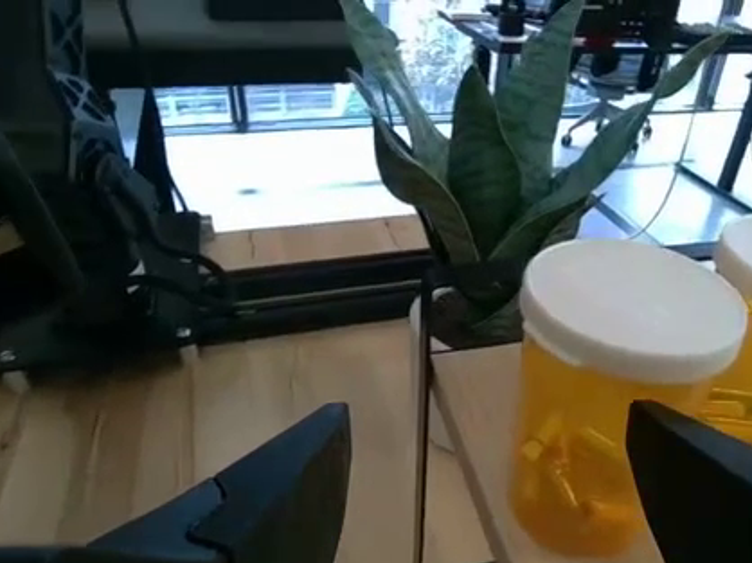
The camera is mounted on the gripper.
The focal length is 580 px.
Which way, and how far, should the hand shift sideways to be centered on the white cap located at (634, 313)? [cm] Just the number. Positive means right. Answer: 2.7
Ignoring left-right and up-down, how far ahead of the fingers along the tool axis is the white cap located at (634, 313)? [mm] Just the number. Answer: 12
